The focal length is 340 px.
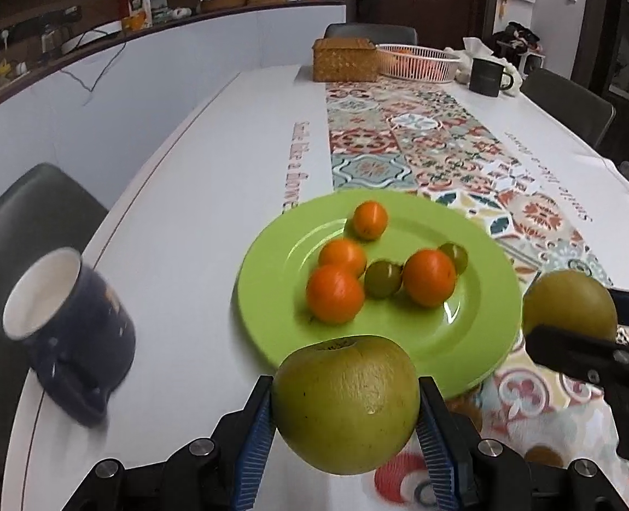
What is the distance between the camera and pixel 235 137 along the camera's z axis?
20.42 inches

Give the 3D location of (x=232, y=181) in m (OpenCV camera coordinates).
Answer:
(-0.103, -0.093, 0.406)

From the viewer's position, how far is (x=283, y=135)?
50.6 centimetres

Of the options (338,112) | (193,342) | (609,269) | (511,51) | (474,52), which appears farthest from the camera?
(511,51)

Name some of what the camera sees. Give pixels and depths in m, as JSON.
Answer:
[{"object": "round lime-green plate", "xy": [464, 332], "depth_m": 0.214}, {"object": "white tablecloth", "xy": [218, 157], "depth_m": 0.465}, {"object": "round green apple", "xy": [347, 404], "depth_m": 0.083}]

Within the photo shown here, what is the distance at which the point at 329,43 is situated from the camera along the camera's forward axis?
0.773 m

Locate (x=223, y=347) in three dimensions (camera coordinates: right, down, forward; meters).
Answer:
(-0.067, 0.065, 0.231)

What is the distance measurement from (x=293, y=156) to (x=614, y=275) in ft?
1.399

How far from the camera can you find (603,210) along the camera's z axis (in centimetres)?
35.1

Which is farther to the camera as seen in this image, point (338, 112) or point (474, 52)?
point (474, 52)

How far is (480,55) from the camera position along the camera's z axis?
77.9 cm

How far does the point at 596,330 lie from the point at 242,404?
0.203 metres

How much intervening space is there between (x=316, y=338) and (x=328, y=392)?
0.449ft

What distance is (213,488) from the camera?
0.200 ft

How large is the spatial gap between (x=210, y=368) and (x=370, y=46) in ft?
2.691

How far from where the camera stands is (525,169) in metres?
0.421

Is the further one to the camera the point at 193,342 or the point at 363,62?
the point at 363,62

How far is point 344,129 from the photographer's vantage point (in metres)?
0.512
